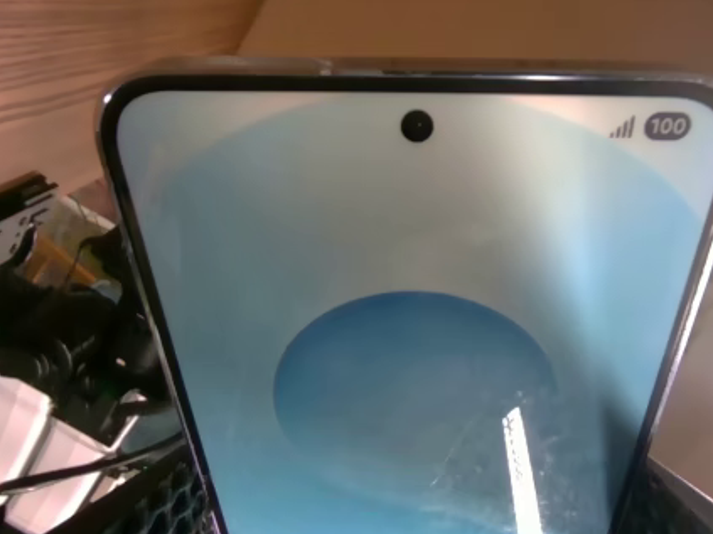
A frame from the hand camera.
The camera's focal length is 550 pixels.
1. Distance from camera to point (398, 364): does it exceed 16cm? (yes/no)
No
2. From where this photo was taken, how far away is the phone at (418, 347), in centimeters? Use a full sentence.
The range from the camera to the phone at (418, 347) is 7.5cm.
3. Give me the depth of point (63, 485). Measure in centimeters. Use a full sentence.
The range from the camera to point (63, 485) is 51.5cm.
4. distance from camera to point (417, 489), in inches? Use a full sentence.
In camera coordinates, point (417, 489) has a depth of 3.4in.
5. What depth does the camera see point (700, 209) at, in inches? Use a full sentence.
In this image, the depth of point (700, 209) is roughly 2.3in.
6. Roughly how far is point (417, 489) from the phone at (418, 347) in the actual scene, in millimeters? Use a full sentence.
Taking depth into account, point (417, 489) and the phone at (418, 347) are 28mm apart.
